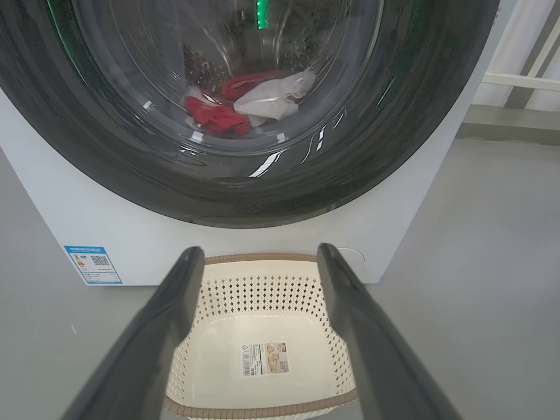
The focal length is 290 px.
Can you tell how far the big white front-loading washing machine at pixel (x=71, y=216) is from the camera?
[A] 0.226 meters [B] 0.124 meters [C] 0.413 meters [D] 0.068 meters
[C]

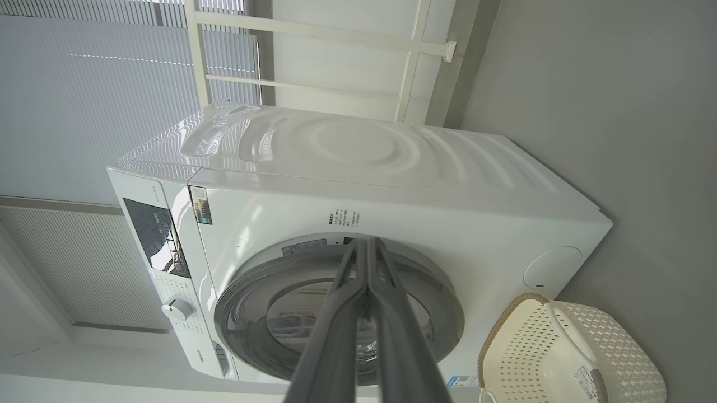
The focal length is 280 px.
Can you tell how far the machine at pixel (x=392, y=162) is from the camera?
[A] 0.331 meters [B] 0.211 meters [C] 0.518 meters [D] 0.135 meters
[C]

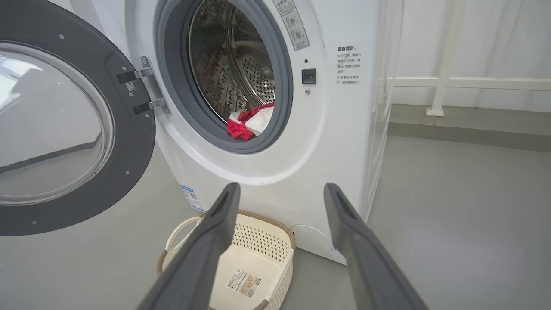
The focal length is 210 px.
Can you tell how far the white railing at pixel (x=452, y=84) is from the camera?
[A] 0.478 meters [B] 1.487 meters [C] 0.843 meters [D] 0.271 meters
[C]

